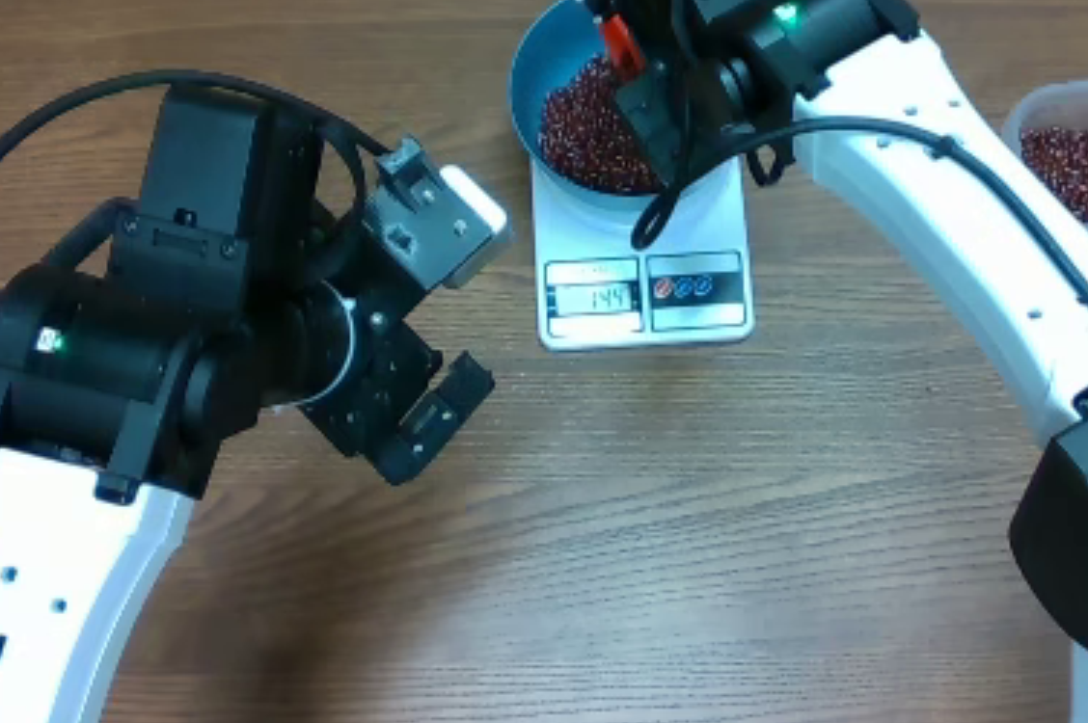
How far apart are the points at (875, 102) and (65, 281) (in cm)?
31.3
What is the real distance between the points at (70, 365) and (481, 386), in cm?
21.5
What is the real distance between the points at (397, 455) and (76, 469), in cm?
20.9
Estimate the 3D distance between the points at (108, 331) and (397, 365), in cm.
17.7
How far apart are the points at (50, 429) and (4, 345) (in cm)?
3.2
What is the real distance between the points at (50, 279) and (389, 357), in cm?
17.8
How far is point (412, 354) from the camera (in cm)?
57.9
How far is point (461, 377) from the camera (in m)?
0.60
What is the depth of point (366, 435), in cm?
58.6
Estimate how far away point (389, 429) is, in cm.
60.1
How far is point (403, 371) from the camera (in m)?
0.58
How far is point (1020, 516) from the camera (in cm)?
52.1
